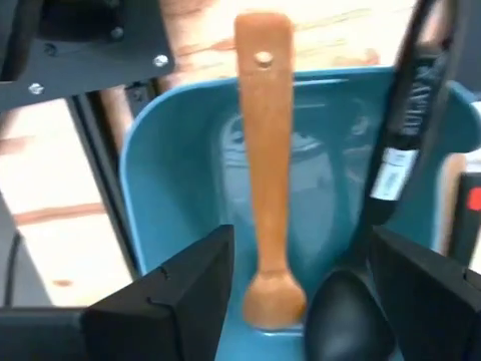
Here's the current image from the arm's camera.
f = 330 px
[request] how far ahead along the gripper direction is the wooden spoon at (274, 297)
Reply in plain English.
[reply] Depth-wise, along the approach, the wooden spoon at (274, 297) lies in front of the fingers by 12.9 cm.
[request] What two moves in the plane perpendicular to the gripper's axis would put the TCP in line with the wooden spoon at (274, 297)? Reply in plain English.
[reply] The alignment correction needed for the wooden spoon at (274, 297) in the end effector's frame is 0.8 cm left and 12.9 cm down.
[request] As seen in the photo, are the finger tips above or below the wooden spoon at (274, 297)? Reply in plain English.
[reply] The finger tips appear above the wooden spoon at (274, 297) in the photo.
